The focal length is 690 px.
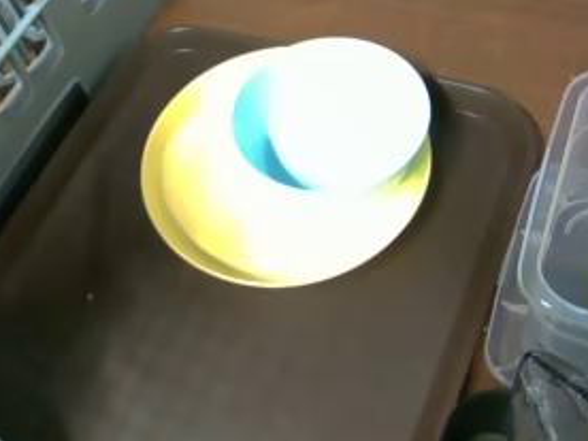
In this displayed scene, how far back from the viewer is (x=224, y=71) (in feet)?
1.60

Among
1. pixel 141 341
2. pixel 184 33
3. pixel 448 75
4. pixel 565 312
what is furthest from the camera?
pixel 184 33

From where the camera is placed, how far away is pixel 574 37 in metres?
0.50

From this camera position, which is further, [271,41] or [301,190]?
[271,41]

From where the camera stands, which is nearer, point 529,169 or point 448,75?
point 529,169

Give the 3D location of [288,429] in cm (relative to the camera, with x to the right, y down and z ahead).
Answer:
(-0.5, 11.1, 38.6)

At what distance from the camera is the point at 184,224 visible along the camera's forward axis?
0.45 meters

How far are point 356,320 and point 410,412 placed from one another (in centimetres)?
5.6

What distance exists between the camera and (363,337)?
0.41 m

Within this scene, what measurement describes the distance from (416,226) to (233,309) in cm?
12.1

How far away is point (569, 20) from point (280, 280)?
27.4 cm

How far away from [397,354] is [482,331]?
0.05m

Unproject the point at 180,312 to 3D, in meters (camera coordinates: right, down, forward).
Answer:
(-0.071, 0.056, 0.425)

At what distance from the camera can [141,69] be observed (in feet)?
1.73

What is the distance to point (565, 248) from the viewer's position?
41.6cm

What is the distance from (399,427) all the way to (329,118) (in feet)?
0.65

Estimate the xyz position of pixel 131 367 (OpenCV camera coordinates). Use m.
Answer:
(-0.097, 0.088, 0.410)

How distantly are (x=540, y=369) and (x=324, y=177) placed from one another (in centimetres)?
35.9

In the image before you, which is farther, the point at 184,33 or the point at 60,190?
the point at 184,33

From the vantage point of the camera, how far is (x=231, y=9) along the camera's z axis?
1.819ft

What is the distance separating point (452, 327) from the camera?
405 mm

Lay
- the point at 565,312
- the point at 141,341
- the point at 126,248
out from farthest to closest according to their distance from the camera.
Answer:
the point at 126,248 → the point at 141,341 → the point at 565,312

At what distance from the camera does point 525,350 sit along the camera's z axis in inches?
15.38
